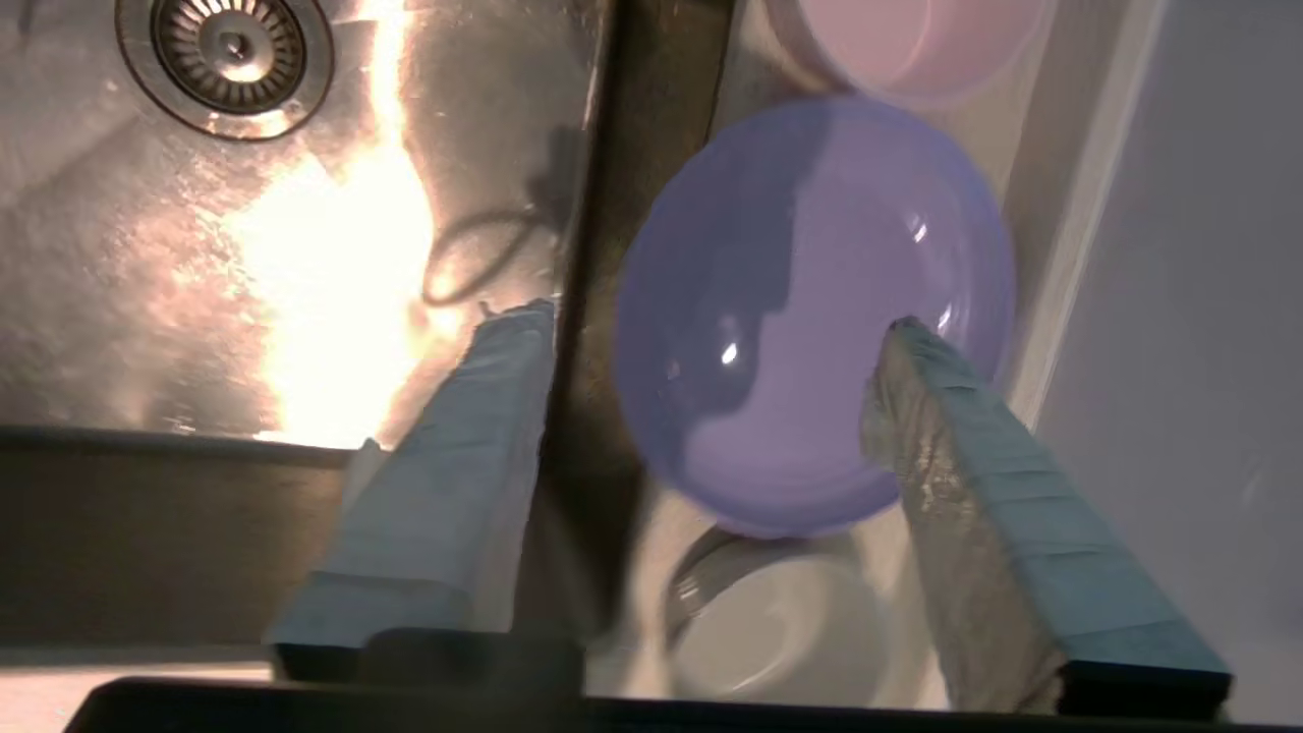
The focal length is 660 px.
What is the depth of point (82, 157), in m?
0.429
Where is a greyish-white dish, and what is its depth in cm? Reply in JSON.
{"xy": [774, 632], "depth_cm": 37.3}
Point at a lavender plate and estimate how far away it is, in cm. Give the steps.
Pixel: (815, 304)
Opposite edges: (668, 482), (946, 136)
Size in pixels = sqrt((946 - 668)**2 + (482 - 136)**2) = 444 px
Actual size ~ 20.3 cm
Depth = focal length * actual size / size in pixels = 660 * 20.3 / 444 = 30.2 cm
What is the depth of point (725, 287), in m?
0.313
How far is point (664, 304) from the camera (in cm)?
29.7
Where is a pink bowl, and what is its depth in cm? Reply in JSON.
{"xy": [906, 40], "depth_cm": 31.2}
